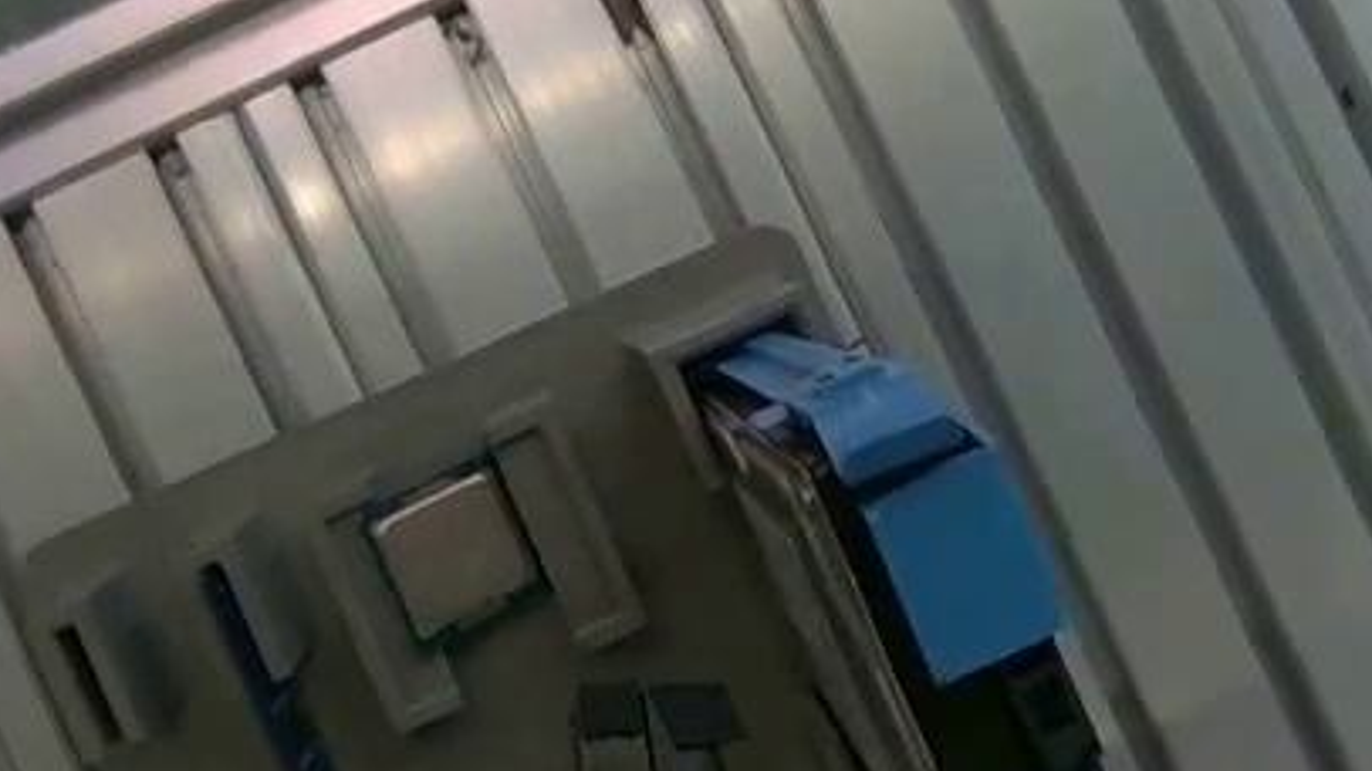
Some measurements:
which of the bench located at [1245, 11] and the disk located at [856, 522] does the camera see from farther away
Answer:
the bench
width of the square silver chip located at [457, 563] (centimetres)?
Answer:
about 3 cm
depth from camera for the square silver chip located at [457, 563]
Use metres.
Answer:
about 0.32 m
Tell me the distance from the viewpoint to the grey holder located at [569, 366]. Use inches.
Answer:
about 13 in
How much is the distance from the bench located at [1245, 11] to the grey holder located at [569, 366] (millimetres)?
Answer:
about 196 mm
